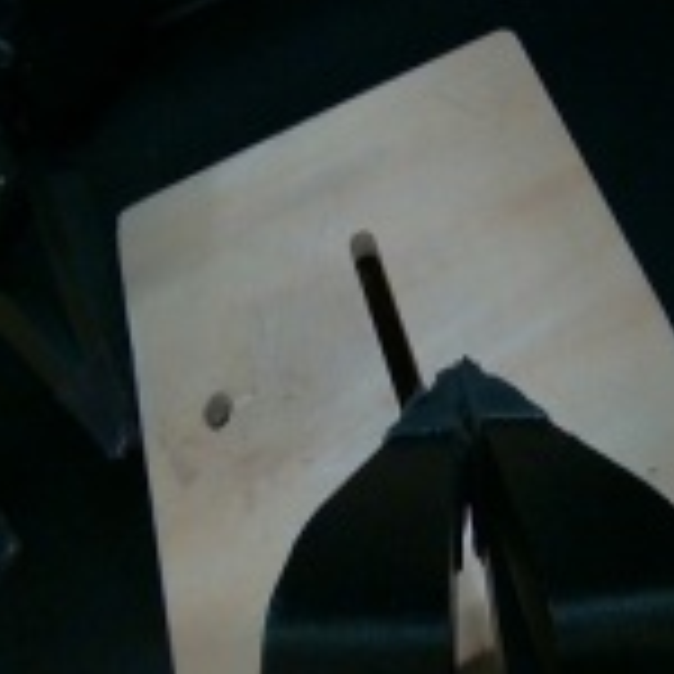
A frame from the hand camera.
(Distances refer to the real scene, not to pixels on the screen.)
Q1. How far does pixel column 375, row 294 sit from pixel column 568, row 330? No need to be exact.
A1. Roughly 58mm.

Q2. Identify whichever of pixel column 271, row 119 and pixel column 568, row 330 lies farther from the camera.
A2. Pixel column 271, row 119.

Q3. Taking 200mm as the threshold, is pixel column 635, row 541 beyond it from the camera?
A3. No.

